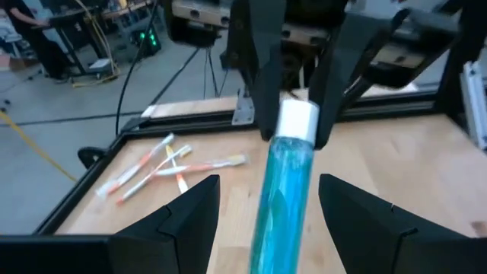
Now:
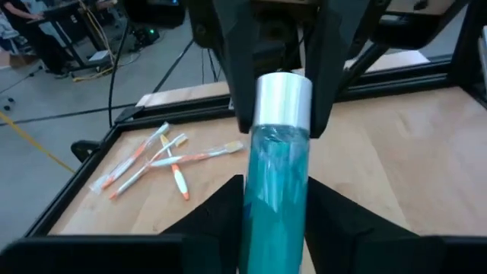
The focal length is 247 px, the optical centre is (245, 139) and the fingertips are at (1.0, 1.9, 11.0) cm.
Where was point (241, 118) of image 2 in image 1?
[266, 129]
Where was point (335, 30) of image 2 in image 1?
[336, 71]
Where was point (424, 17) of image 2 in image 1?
[402, 67]
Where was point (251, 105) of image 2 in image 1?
[274, 121]
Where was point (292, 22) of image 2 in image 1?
[300, 56]
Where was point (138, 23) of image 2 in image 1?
[176, 41]
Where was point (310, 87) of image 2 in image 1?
[317, 112]
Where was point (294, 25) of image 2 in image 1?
[301, 58]
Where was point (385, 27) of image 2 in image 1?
[373, 68]
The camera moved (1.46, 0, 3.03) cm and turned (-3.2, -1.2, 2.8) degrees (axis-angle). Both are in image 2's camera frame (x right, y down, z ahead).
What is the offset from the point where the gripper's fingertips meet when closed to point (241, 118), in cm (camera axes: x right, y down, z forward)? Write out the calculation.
Same point in image 1: (266, 129)
Lens distortion: small
Corrected for the turn = (266, 129) rotated by (3.2, 1.2, -2.8) degrees = (270, 114)
Parallax in x = 270 - 241 = 29 px
Pixels from centre = 270 - 245 = 25 px
Depth = (focal length * move right - pixels from centre * move ahead) / parallax = (247 * 1.46 - 25 * 3.03) / 29 = (360.62 - 75.75) / 29 = 284.87 / 29 = 9.8 cm
Right of the camera = (x - centre x) * depth / focal length = (241 - 245) * 9.8 / 247 = -0.2 cm
Down from the camera = (y - centre y) * depth / focal length = (118 - 139) * 9.8 / 247 = -0.8 cm
From the fingertips = (right, down, depth) - fingertips = (-0.2, -0.8, 9.8) - (1.0, 1.9, 11.0) = (-1.2, -2.7, -1.2) cm
Between the fingers? no
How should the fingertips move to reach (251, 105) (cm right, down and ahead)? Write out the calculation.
Same point in image 1: (274, 121)
Lens distortion: small
Corrected for the turn = (274, 121) rotated by (3.2, 1.2, -2.8) degrees = (278, 105)
Parallax in x = 278 - 251 = 27 px
Pixels from centre = 278 - 245 = 33 px
Depth = (focal length * move right - pixels from centre * move ahead) / parallax = (247 * 1.46 - 33 * 3.03) / 27 = (360.62 - 99.99) / 27 = 260.63 / 27 = 9.7 cm
Right of the camera = (x - centre x) * depth / focal length = (251 - 245) * 9.7 / 247 = 0.2 cm
Down from the camera = (y - centre y) * depth / focal length = (105 - 139) * 9.7 / 247 = -1.3 cm
From the fingertips = (right, down, depth) - fingertips = (0.2, -1.3, 9.7) - (1.0, 1.9, 11.0) = (-0.8, -3.2, -1.3) cm
Between the fingers? no
